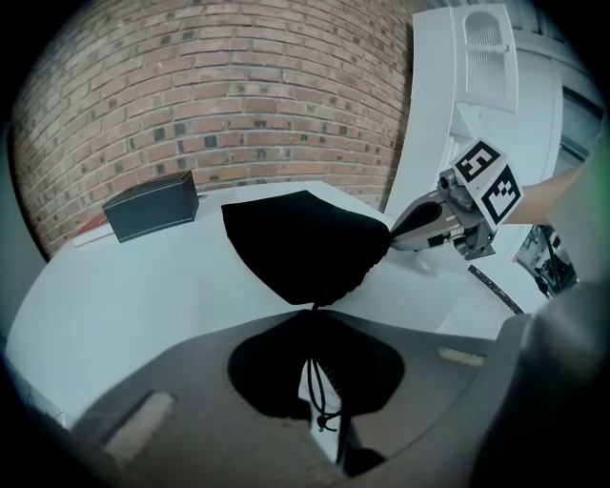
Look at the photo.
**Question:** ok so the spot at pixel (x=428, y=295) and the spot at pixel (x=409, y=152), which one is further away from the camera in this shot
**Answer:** The spot at pixel (x=409, y=152)

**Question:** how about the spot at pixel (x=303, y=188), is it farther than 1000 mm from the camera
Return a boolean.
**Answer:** False

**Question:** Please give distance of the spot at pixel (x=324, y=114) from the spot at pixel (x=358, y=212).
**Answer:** 459 mm

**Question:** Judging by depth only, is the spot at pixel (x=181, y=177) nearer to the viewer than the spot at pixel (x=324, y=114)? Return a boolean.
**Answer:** True

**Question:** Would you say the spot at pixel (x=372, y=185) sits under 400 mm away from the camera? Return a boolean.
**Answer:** False

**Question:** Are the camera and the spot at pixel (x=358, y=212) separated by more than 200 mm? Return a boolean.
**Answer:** True

